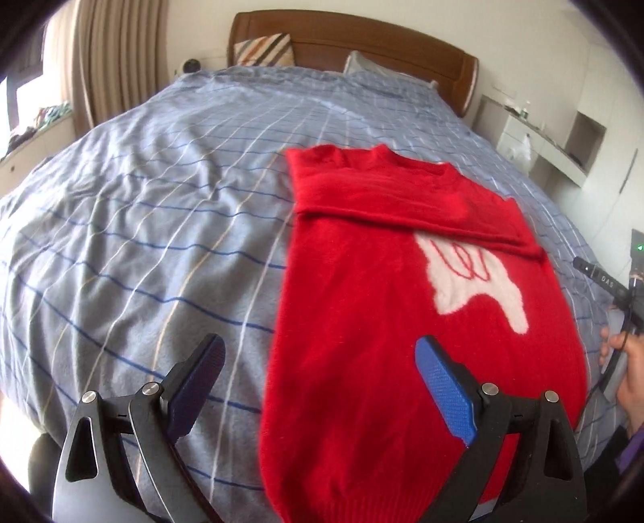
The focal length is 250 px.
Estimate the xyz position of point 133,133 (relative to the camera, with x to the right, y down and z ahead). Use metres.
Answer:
(-0.392, -0.281, 0.358)

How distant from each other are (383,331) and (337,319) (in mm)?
32

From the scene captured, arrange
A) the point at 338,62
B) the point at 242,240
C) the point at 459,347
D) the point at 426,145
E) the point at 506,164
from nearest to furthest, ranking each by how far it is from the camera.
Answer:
the point at 459,347 → the point at 242,240 → the point at 426,145 → the point at 506,164 → the point at 338,62

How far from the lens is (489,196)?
353 mm

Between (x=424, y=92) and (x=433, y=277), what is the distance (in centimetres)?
150.0

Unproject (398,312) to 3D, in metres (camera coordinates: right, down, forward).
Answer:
(0.055, 0.032, 0.166)

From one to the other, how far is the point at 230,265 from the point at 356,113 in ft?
1.981

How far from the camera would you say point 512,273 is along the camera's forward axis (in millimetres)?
214

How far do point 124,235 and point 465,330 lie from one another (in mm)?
310

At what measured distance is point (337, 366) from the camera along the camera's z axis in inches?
5.39

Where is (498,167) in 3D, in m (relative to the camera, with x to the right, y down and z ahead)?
(0.541, -0.300, 0.562)

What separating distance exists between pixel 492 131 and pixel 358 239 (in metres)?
1.897

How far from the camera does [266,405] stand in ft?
0.384

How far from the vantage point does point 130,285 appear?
152mm

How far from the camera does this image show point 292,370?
0.131 m

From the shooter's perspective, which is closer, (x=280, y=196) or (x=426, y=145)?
(x=280, y=196)

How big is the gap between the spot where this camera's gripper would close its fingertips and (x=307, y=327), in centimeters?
2.1

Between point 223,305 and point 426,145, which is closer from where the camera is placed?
point 223,305

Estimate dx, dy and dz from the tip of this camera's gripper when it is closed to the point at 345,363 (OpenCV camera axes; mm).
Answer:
(16, 22, 8)

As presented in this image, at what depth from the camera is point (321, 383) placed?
129mm

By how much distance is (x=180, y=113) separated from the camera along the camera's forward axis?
0.451 meters

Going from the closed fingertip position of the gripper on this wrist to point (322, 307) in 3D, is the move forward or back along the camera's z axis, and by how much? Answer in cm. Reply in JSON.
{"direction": "forward", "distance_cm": 3.1}

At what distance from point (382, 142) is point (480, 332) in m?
0.418

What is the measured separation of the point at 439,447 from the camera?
0.105 m

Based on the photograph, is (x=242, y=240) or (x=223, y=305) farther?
(x=242, y=240)

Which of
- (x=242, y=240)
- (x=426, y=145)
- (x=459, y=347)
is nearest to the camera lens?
(x=459, y=347)

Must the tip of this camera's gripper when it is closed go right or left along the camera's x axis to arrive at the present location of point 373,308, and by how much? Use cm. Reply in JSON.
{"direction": "right", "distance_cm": 3.7}
